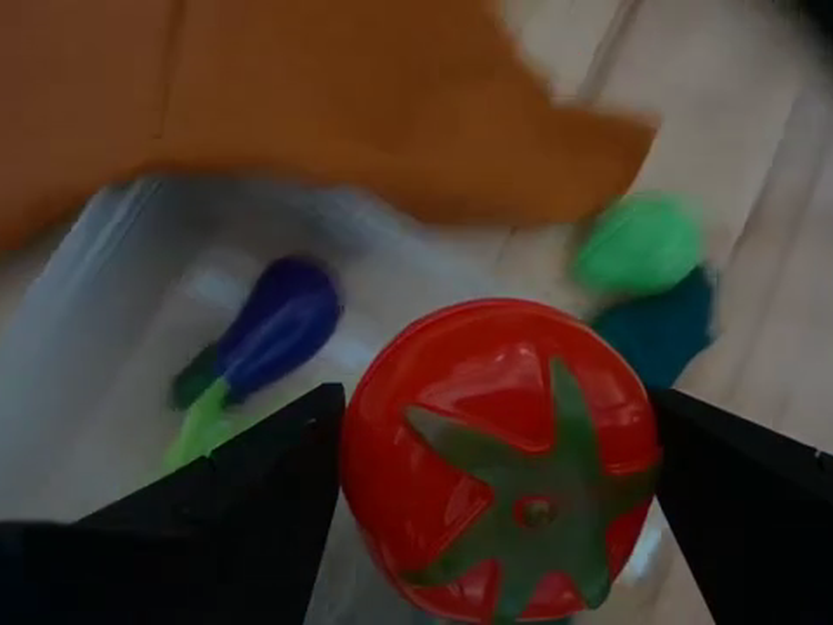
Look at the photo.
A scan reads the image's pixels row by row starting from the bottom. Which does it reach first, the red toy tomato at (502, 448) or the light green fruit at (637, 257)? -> the red toy tomato
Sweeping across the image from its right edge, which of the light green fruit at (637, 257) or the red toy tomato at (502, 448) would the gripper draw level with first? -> the light green fruit
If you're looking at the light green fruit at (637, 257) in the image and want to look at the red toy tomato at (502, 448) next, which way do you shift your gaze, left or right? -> left
